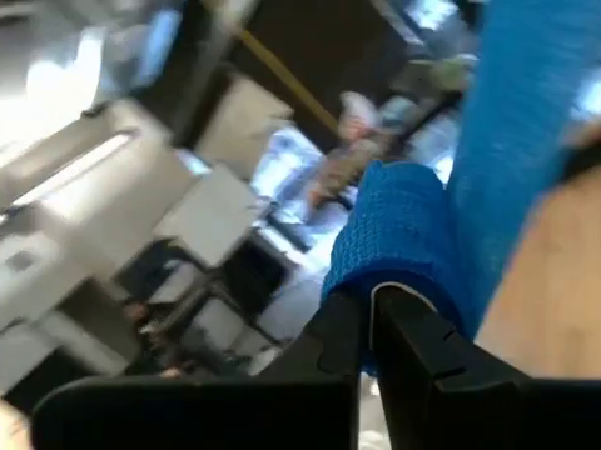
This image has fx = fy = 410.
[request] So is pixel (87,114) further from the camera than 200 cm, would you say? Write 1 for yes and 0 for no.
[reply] 1
